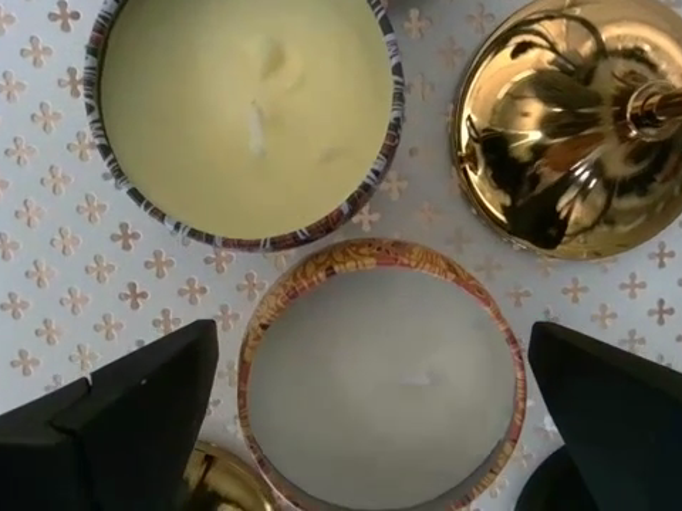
In the image, which vertical direction moves the gripper away from the gold holder at (594, 98)?
A) down
B) up
A)
Which horizontal direction does the gold holder at (594, 98) take toward the cream candle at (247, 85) in this image, right or left?
A) left
B) right
A)
